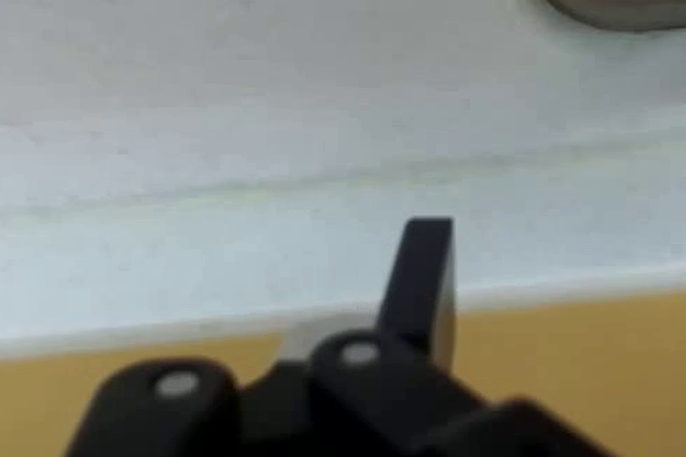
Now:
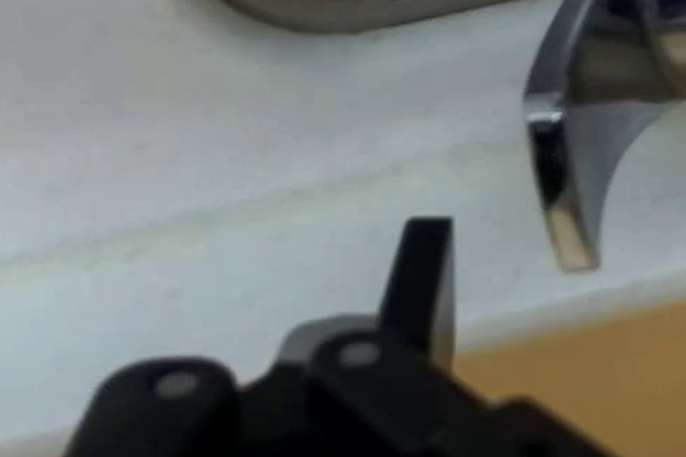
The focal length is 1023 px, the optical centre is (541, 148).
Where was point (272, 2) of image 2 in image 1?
[583, 5]
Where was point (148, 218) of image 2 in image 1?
[460, 155]
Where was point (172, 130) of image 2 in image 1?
[492, 91]
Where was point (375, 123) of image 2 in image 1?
[641, 102]
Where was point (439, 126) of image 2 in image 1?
out of view
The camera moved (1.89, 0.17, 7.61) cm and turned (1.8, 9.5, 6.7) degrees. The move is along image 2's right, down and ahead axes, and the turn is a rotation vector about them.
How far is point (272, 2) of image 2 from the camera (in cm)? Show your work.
Same point in image 1: (583, 5)
Lens distortion: small
Corrected for the turn = (583, 5) rotated by (-1.8, -9.5, -6.7) degrees = (398, 43)
Parallax in x = 398 - 272 = 126 px
Pixels from centre = 398 - 541 = -143 px
Depth = (focal length × move right - pixels from centre × move ahead) / parallax = (1023 × 1.89 - (-143) × 7.61) / 126 = (1933.47 - (-1088.23)) / 126 = 3021.7 / 126 = 24.0 cm
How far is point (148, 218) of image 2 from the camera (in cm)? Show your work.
Same point in image 1: (460, 155)
Lens distortion: small
Corrected for the turn = (460, 155) rotated by (-1.8, -9.5, -6.7) degrees = (289, 208)
Parallax in x = 289 - 148 = 141 px
Pixels from centre = 289 - 541 = -252 px
Depth = (focal length × move right - pixels from centre × move ahead) / parallax = (1023 × 1.89 - (-252) × 7.61) / 141 = (1933.47 - (-1917.72)) / 141 = 3851.19 / 141 = 27.3 cm
